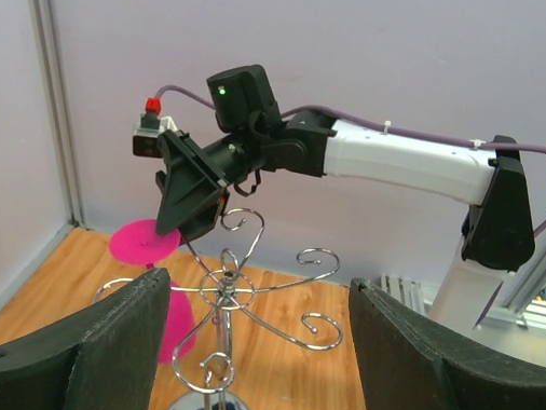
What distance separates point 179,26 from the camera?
72.9 cm

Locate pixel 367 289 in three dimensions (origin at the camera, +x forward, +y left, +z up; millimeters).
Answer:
(125, -28, -25)

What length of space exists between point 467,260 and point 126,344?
1.541 feet

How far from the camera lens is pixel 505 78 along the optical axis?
0.691 metres

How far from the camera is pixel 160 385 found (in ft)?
2.172

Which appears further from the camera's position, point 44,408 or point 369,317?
point 369,317

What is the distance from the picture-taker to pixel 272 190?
34.75 inches

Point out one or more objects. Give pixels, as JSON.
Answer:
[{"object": "rack", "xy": [219, 342]}]

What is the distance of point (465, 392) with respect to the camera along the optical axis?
0.064m

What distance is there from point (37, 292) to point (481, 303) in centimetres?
75.5

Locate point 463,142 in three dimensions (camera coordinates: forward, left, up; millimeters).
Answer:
(471, -208, 67)

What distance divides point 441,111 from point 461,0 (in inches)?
6.73

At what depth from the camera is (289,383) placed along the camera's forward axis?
0.702 meters

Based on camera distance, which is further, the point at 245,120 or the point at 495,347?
the point at 495,347

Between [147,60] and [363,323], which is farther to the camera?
[147,60]

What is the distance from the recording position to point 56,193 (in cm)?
90.7

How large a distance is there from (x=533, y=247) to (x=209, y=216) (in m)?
0.355

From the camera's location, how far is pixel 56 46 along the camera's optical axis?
77.4 cm
